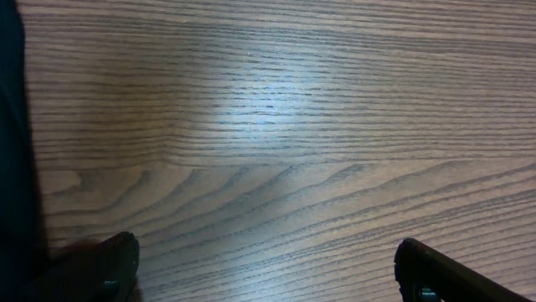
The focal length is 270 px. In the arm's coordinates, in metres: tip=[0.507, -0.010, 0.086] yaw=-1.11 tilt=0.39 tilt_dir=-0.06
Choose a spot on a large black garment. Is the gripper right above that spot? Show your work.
Large black garment: pixel (21, 255)
Going straight down, the gripper lands at: (240, 186)
Error right in the picture ≈ -0.119 m
Error up in the picture ≈ -0.028 m
Picture right, in the arm's axes = (cos(yaw), sin(yaw)) = (cos(-1.11), sin(-1.11)) = (0.445, -0.896)
Picture up, in the arm's axes = (-sin(yaw), cos(yaw)) = (0.896, 0.445)
Move = error right × picture right + error up × picture up = -0.119 × (0.445, -0.896) + (-0.028) × (0.896, 0.445) = (-0.078, 0.094) m
New position = tip + move = (0.507, -0.010) + (-0.078, 0.094) = (0.429, 0.084) m
Distance to move = √((-0.078)² + 0.094²) = 0.122 m
Lined up (within 0.02 m)? 0.122 ≥ 0.02, so no
